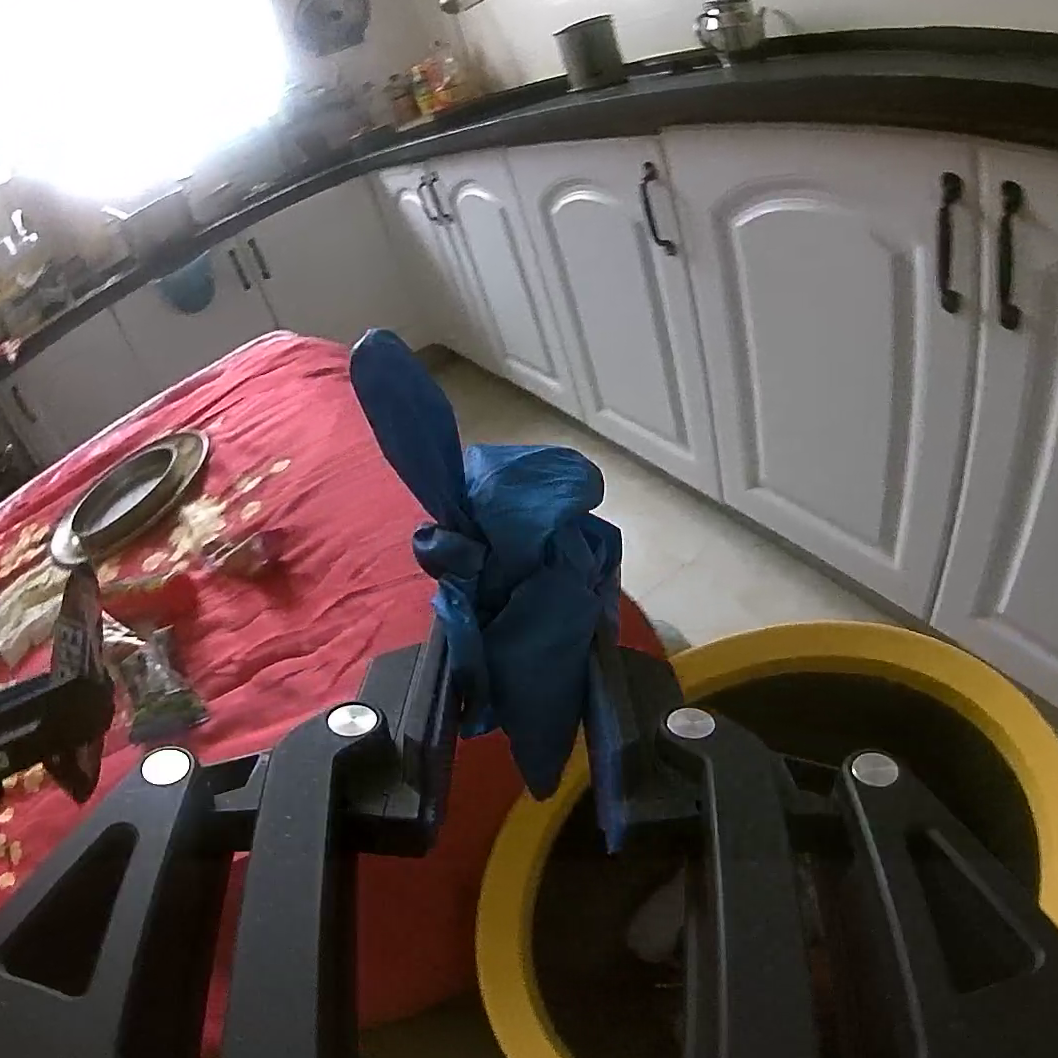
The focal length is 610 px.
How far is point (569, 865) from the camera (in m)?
0.250
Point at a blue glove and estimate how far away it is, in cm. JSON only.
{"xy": [516, 552], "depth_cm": 10.4}
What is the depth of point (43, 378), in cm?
132.8
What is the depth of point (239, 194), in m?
1.779
